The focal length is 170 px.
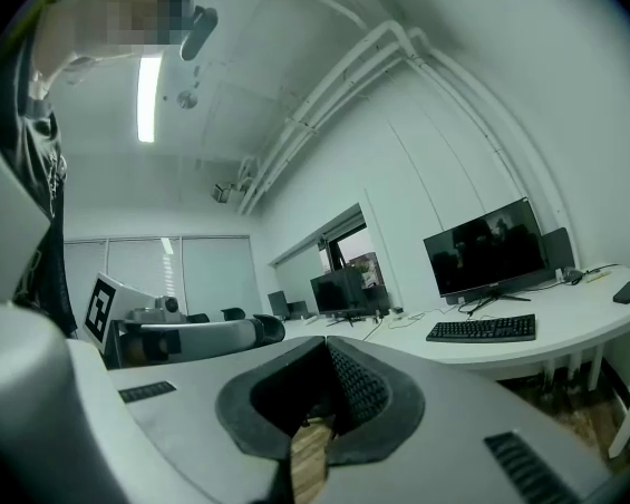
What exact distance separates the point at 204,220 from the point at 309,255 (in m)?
2.097

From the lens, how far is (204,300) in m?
2.446

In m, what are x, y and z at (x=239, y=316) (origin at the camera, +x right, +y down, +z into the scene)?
(-0.883, 0.739, 1.812)

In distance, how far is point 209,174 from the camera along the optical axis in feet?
10.071

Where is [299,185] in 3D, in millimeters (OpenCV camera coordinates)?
(-228, -953, 2343)

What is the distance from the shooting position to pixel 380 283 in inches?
66.72

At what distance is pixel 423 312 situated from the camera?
3.316 ft

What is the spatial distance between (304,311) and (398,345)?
5.263 feet

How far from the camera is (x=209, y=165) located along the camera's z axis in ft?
10.149

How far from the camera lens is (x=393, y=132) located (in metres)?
1.232

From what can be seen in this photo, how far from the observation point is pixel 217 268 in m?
2.732

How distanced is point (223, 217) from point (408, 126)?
3.218m

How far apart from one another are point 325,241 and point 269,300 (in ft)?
4.798

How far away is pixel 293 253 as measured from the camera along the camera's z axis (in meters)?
2.779

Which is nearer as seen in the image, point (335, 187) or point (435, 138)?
point (435, 138)

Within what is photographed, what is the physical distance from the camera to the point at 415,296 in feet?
3.805

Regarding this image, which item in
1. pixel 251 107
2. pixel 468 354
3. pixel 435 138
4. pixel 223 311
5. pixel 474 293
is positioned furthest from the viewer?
pixel 251 107

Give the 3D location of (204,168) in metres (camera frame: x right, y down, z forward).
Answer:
(-2.326, -1.742, 3.031)

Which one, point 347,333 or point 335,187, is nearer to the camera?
point 347,333

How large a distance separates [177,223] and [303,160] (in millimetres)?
2404

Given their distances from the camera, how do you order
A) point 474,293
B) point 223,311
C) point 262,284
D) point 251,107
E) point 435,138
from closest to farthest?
point 474,293
point 435,138
point 223,311
point 251,107
point 262,284

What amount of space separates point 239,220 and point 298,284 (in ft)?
5.821

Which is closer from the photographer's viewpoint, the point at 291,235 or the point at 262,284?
the point at 291,235
